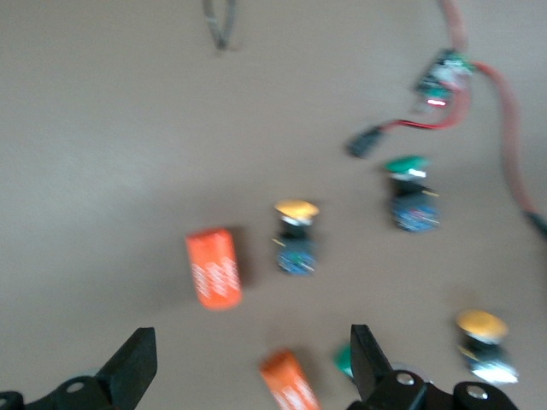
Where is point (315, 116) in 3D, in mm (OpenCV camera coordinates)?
(43, -100, 360)

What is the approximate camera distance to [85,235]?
0.403 metres

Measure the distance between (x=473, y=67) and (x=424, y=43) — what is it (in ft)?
0.189

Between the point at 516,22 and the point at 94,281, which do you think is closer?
the point at 516,22

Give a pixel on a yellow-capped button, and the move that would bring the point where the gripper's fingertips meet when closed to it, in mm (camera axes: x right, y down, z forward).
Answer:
(483, 342), offset (250, 93, 215)

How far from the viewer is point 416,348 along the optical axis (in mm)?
413

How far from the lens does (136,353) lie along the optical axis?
13.0 centimetres

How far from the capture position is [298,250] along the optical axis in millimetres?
367

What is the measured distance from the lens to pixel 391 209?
37.8 cm

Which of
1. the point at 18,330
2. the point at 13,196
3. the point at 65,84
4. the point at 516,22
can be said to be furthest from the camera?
the point at 18,330

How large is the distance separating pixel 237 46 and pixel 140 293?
1.032ft

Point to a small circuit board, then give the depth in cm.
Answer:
[445,73], 33.5 cm

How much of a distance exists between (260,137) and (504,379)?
1.310 feet

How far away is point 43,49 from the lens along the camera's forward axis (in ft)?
1.179

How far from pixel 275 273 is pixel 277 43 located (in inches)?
10.17

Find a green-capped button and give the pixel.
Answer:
[344, 359]

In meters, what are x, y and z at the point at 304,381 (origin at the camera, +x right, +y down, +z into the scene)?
(0.035, 0.212, 0.404)

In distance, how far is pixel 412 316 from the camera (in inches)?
15.91

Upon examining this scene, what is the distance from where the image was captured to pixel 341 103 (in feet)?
1.168

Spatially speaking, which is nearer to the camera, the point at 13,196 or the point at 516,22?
the point at 516,22
